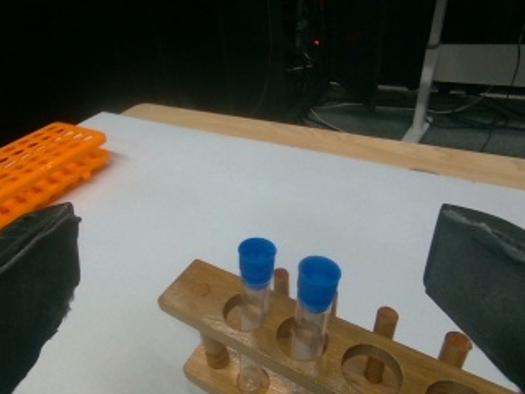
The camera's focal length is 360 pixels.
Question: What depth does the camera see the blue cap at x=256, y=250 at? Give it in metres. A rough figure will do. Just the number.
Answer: 0.15

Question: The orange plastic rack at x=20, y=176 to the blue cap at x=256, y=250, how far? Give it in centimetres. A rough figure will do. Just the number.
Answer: 35

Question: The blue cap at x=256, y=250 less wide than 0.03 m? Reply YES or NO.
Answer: YES

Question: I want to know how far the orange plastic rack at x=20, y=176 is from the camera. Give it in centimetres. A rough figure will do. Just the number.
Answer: 41

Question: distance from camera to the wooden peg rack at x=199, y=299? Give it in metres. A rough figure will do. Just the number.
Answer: 0.18

